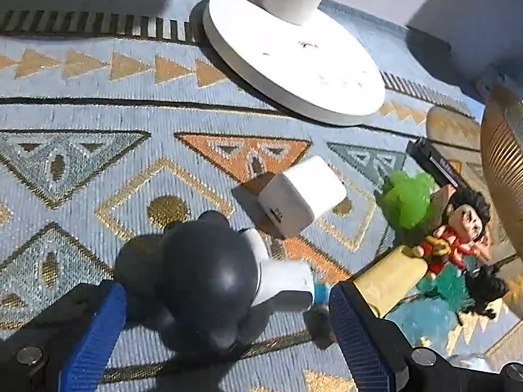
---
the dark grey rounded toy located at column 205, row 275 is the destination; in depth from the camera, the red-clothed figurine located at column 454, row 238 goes closer
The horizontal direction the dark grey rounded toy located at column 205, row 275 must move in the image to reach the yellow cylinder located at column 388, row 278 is right.
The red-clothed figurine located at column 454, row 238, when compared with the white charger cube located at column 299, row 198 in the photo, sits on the right.
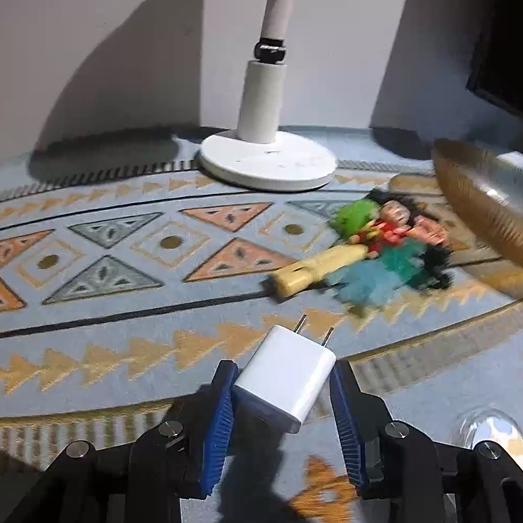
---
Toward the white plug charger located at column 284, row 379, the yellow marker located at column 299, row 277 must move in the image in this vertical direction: down.
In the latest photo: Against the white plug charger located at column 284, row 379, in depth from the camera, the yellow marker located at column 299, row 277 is farther.
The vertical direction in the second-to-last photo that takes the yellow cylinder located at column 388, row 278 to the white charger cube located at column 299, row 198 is up.
